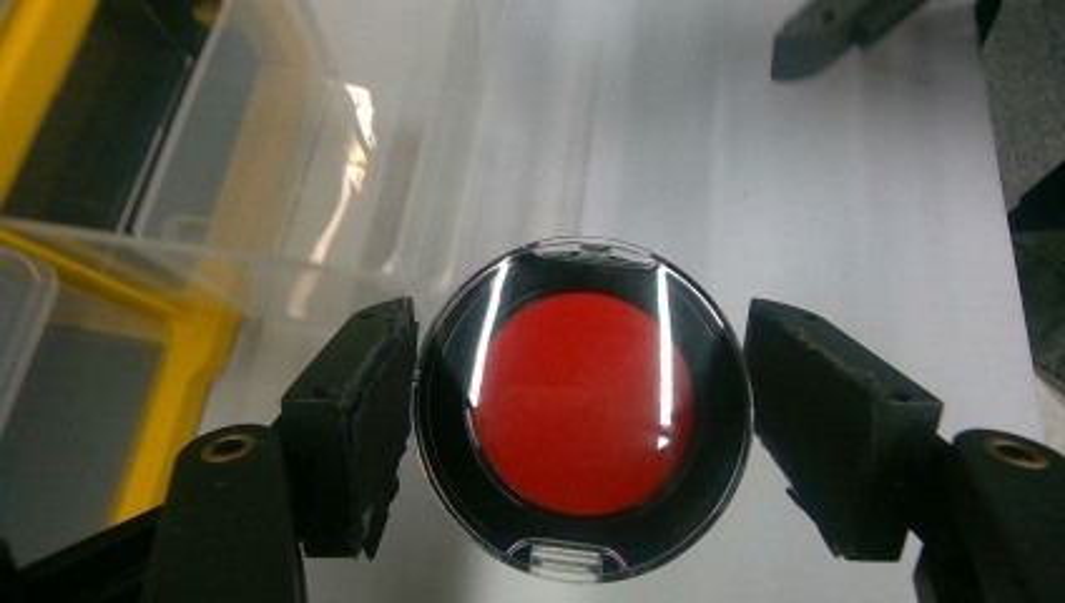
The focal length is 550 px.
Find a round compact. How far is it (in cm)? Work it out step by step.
Position in the image: (581, 393)
Edges: (415, 409), (749, 409)
Size in pixels = 749 - 415 = 334 px
True size ≈ 5.2 cm
Depth = focal length · true size / size in pixels = 550 · 5.2 / 334 = 8.6 cm
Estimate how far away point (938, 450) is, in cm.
6.6
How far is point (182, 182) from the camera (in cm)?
17.3
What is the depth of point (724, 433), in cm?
8.4
